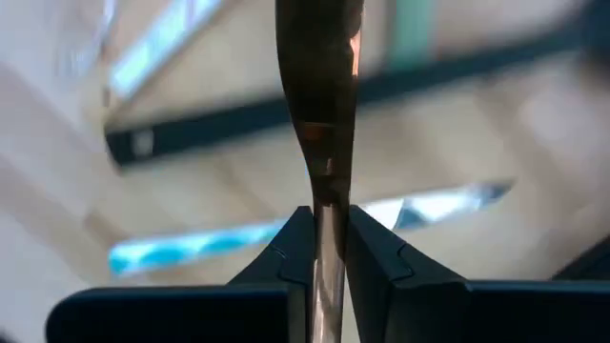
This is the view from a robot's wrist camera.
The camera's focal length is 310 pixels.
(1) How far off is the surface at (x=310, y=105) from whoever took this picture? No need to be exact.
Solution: Around 9cm.
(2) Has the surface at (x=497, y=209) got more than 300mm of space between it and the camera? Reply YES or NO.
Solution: NO
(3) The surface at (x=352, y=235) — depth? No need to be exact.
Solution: Maybe 9cm.
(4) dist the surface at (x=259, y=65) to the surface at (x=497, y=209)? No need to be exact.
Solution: Around 16cm, point to point.
